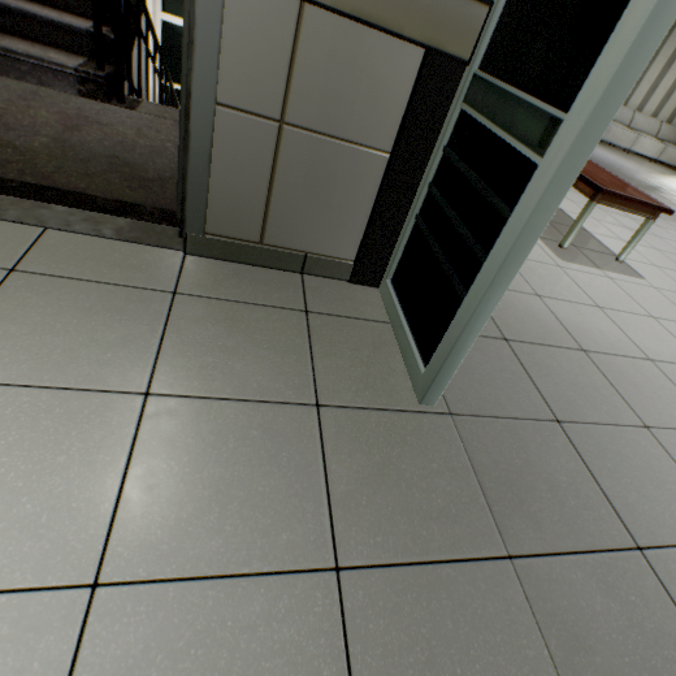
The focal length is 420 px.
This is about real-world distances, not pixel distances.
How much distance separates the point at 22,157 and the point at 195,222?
1.02 meters

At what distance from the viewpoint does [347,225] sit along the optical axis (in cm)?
183

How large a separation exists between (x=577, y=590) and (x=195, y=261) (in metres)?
1.75

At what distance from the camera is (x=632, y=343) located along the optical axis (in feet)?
7.74

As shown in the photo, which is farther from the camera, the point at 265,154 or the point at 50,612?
the point at 265,154

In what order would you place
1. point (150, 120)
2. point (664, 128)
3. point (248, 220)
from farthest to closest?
point (664, 128) > point (150, 120) > point (248, 220)

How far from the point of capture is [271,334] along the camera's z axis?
1564 mm

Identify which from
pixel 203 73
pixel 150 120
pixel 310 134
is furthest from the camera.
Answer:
pixel 150 120

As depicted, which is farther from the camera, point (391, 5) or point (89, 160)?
point (89, 160)

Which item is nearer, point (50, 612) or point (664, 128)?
point (50, 612)

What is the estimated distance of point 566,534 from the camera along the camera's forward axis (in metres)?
1.22

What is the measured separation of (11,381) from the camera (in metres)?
1.15

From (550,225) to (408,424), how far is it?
326 cm

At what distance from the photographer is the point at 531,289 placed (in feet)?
8.36

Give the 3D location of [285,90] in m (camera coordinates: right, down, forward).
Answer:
(-0.18, -0.86, 1.46)

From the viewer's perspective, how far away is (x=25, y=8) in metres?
2.76

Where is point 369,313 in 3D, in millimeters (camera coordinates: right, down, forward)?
(147, -107, 1846)

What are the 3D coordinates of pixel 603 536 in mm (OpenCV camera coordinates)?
(838, 624, 1257)

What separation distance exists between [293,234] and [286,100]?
1.70 ft

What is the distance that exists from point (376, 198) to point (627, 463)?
1.45 metres

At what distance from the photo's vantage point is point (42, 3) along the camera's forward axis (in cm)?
298

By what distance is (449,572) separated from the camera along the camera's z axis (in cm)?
105

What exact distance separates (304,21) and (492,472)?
1.58 meters
